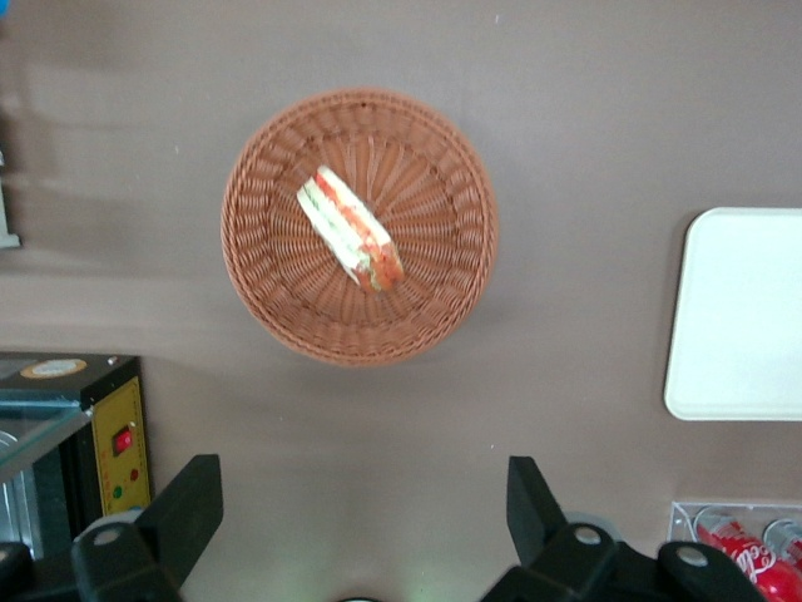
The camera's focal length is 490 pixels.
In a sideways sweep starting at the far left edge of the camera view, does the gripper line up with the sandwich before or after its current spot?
Before
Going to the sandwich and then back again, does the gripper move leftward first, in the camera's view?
Yes
